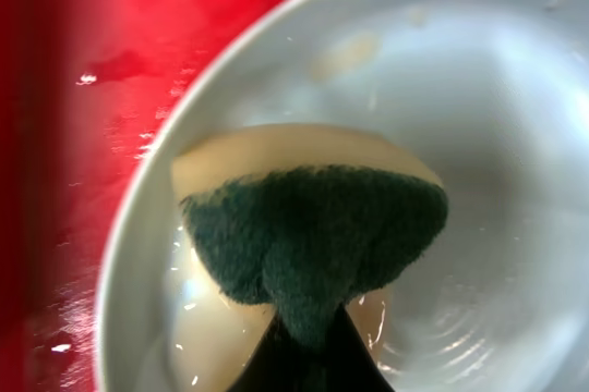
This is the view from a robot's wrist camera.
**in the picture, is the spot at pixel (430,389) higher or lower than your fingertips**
lower

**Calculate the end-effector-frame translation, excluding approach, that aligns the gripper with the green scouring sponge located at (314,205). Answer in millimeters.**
right: 1 millimetre; up: 39 millimetres

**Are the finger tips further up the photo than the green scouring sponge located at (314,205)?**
no

